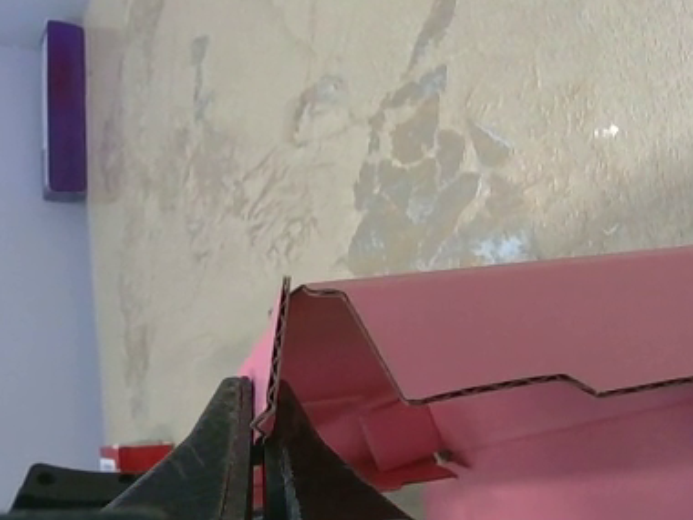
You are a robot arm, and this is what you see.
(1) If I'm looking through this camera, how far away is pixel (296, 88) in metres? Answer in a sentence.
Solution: The camera's distance to pixel (296, 88) comes out to 0.349 m.
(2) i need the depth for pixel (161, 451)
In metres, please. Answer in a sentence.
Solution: The camera is separated from pixel (161, 451) by 0.492 m.
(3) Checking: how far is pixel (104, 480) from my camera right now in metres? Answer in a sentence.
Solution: From the viewpoint of this photo, pixel (104, 480) is 0.269 m away.
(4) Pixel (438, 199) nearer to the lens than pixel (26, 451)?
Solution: yep
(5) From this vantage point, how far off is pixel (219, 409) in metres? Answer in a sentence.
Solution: The scene depth at pixel (219, 409) is 0.120 m.
